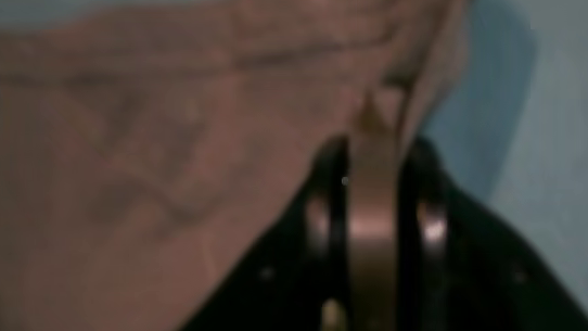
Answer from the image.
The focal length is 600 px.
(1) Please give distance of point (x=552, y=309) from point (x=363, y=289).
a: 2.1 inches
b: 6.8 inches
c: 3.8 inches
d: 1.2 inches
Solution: d
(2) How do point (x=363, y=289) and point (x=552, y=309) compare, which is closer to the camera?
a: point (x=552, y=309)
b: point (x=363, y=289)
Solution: a
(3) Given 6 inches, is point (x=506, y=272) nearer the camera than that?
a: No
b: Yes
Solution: b
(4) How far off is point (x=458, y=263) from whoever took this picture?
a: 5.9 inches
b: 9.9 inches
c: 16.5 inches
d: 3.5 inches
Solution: d
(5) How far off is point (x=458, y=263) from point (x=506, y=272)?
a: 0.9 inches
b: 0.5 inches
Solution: b
